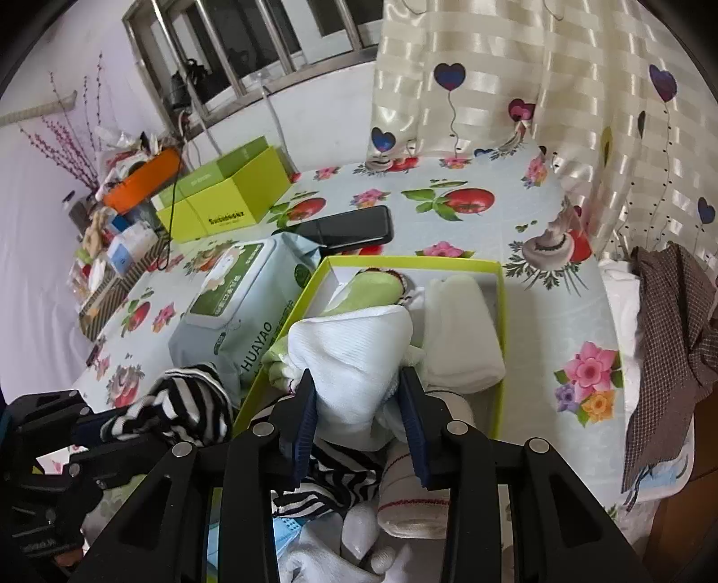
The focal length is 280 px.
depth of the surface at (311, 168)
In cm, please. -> roughly 52.3cm
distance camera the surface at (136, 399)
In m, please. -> roughly 0.245m
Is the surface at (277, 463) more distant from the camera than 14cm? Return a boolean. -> false
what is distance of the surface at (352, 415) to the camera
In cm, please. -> roughly 10.1cm
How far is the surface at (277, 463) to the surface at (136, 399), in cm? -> roughly 31.7cm
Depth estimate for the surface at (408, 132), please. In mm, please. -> roughly 376mm
